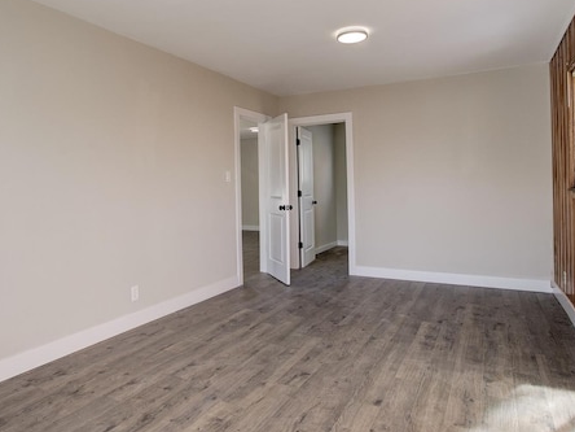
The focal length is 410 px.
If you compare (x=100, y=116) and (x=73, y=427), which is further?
(x=100, y=116)

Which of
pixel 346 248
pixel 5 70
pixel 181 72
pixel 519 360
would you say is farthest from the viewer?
pixel 346 248

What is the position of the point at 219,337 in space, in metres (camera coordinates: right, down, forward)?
(-0.55, 0.96, 3.29)

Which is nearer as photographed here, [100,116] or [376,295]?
[100,116]

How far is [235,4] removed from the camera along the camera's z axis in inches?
111

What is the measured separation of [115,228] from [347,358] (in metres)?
2.03

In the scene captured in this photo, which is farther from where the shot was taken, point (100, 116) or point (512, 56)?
point (512, 56)

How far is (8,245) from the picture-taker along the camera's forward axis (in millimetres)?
2473

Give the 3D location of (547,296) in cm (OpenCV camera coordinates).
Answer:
(266, 82, 468)

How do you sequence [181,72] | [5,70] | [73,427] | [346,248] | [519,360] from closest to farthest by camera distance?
[73,427]
[5,70]
[519,360]
[181,72]
[346,248]

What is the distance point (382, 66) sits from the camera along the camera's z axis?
456 cm

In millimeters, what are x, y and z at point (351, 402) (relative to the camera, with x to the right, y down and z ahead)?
(337, 1016, 2377)

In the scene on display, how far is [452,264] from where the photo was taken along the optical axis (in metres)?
5.24

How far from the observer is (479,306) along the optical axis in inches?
169

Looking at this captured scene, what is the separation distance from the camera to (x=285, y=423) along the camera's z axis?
215 cm

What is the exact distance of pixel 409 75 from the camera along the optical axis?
197 inches

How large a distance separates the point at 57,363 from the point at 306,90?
14.2 feet

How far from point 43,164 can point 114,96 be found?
2.84 ft

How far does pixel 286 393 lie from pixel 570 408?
147 cm

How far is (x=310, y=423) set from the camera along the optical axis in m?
2.16

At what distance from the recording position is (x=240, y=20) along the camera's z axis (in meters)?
3.08

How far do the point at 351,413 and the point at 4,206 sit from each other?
2386mm

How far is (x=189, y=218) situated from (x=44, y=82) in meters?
1.92
